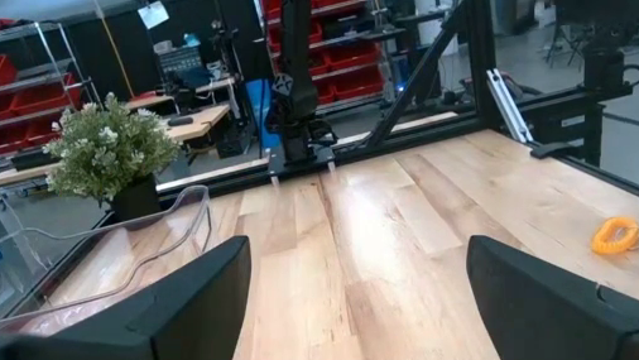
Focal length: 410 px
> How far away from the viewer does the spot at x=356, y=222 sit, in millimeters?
534 mm
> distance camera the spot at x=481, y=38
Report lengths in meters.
0.701 m
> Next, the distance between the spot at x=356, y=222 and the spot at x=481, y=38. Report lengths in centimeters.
41.4 cm
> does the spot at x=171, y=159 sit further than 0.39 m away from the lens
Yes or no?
yes
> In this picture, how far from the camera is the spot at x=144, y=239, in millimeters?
653 mm
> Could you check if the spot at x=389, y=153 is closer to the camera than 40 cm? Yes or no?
no
